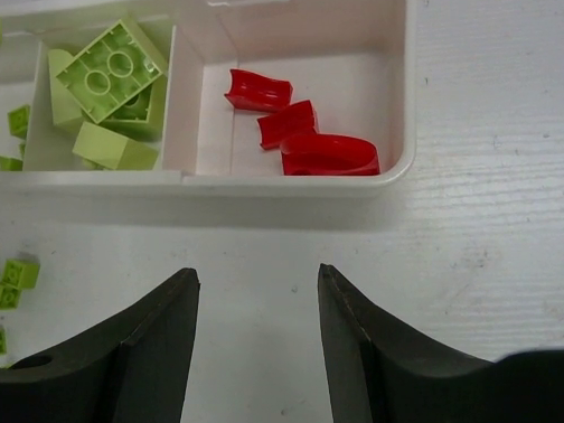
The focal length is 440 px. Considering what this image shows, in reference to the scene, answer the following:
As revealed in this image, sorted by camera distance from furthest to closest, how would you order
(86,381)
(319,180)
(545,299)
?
(545,299) > (319,180) > (86,381)

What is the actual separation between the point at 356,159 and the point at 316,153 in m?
0.019

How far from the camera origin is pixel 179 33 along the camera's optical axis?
232 millimetres

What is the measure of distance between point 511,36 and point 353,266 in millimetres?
141

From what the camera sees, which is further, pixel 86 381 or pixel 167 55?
pixel 167 55

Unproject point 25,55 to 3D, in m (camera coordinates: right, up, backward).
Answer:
(-0.155, 0.095, -0.264)

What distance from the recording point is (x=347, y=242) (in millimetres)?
231

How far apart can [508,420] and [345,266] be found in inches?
7.64

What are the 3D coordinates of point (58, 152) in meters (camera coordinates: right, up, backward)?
(-0.135, 0.035, -0.263)

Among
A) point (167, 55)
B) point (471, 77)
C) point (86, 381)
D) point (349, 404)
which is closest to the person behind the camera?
point (86, 381)

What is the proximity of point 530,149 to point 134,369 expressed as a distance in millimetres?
208

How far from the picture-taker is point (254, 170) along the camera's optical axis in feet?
0.810

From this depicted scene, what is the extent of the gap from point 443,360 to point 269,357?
0.569 ft

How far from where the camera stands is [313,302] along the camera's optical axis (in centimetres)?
23.1

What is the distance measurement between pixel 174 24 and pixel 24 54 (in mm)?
105

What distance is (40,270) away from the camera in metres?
0.277

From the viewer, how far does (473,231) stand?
216 mm

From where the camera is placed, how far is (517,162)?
0.216 m

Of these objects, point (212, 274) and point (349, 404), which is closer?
point (349, 404)

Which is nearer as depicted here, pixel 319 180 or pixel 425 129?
pixel 319 180

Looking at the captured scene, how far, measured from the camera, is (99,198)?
0.274 meters

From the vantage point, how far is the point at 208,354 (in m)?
0.241

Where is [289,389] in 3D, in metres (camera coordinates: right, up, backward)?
(0.004, -0.093, -0.227)
